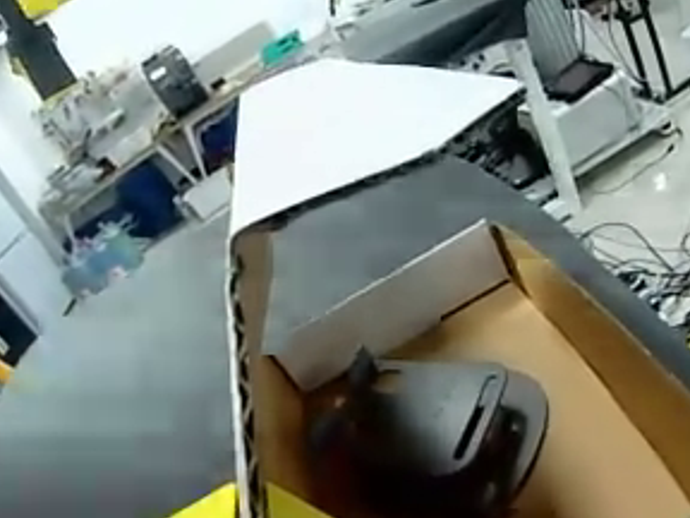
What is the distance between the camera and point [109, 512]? 265mm.
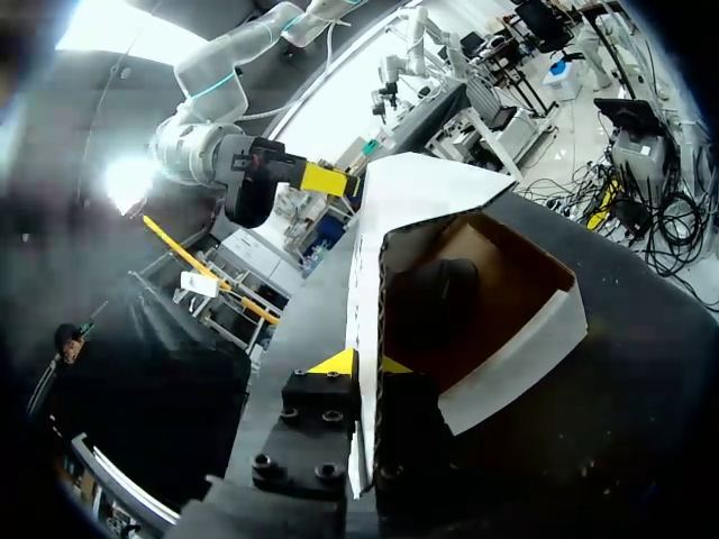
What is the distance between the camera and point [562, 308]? 88mm.
